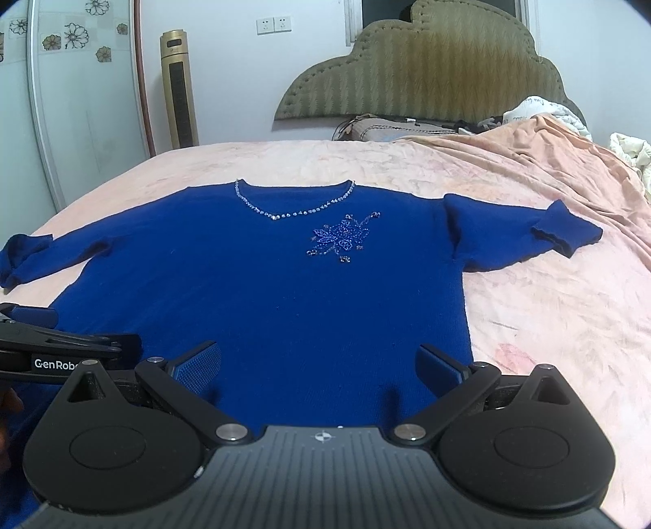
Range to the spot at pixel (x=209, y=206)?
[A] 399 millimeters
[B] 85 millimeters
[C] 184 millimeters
[A]
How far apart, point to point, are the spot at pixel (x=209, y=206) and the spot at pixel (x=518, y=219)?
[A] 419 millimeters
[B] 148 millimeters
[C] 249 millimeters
[A]
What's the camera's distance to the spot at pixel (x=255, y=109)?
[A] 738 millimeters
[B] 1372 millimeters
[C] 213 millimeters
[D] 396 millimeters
[B]
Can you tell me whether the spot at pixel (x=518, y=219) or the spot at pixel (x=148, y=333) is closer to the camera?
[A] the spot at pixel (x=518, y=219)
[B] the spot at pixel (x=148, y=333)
[B]
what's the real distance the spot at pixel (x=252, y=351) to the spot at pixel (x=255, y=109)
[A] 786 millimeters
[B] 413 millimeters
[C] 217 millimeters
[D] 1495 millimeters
[D]
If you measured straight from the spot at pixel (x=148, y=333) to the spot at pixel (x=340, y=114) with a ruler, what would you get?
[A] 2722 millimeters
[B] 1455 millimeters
[B]
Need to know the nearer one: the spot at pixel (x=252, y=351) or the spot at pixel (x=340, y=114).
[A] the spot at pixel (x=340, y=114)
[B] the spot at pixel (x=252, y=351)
[B]
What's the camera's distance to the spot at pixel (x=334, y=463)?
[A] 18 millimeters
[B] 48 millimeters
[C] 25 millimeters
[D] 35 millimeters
[B]
